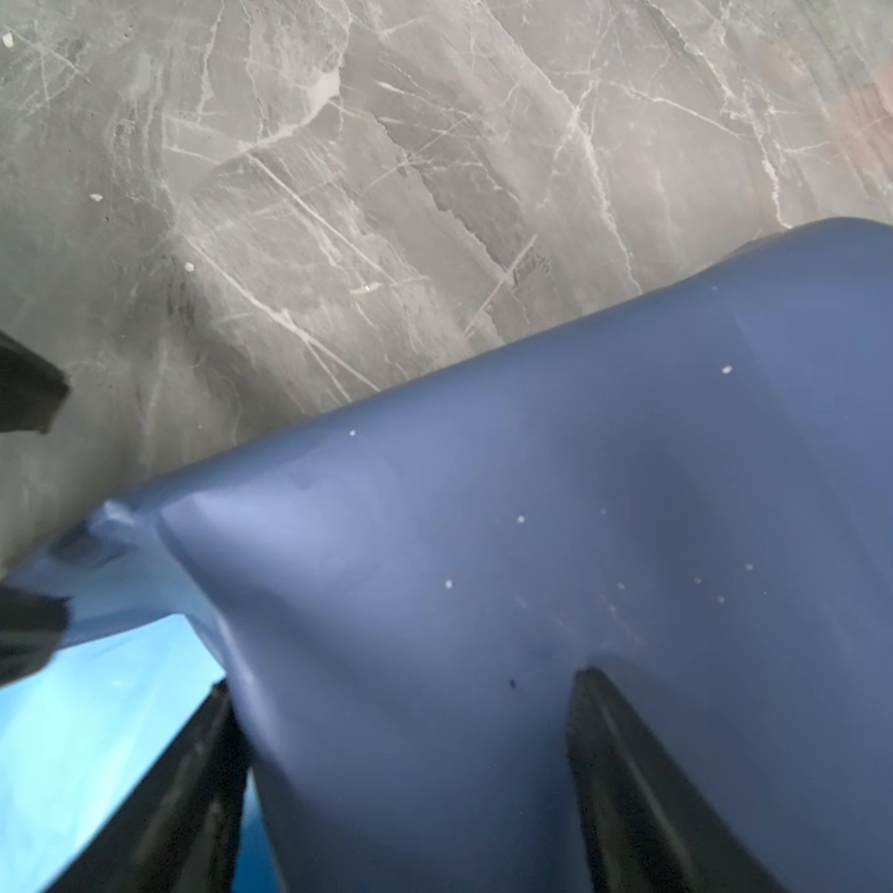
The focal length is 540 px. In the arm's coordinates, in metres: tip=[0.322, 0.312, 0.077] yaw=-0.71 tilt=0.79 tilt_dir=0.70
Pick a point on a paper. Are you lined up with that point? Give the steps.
Paper: at (687, 509)
Where the gripper would land if it went straight down: (401, 700)
Offset right in the picture: about 0.055 m
Offset up in the picture: about 0.031 m
Picture right, in the arm's axes = (cos(yaw), sin(yaw)) = (cos(-0.71), sin(-0.71)) = (0.758, -0.652)
Picture up, in the arm's axes = (-sin(yaw), cos(yaw)) = (0.652, 0.758)
Move = offset right * picture right + offset up * picture up = 0.055 * (0.758, -0.652) + 0.031 * (0.652, 0.758) = (0.062, -0.012) m
Goal = tip + move = (0.322, 0.312) + (0.062, -0.012) = (0.384, 0.300) m
Length of the move = sqrt(0.062^2 + (-0.012)^2) = 0.063 m
Lined up (within 0.02 m)? 0.063 >= 0.02, so no
